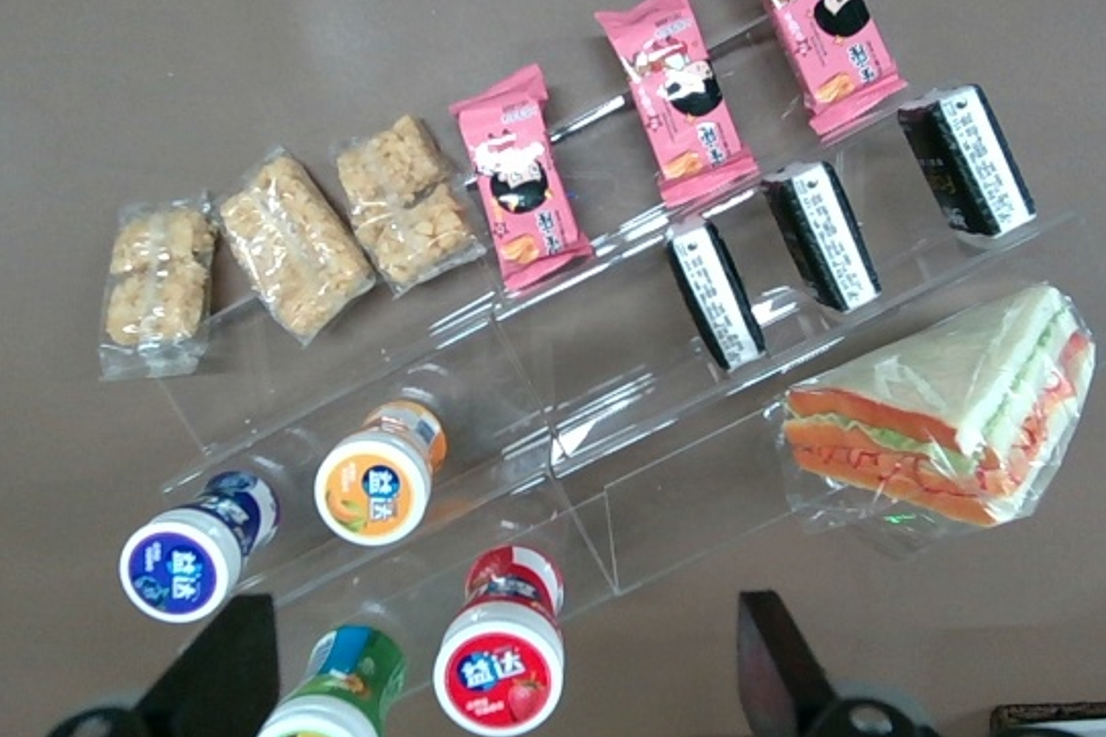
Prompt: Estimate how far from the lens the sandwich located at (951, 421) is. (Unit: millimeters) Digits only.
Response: 292

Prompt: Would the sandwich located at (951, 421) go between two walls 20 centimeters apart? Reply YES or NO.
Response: YES

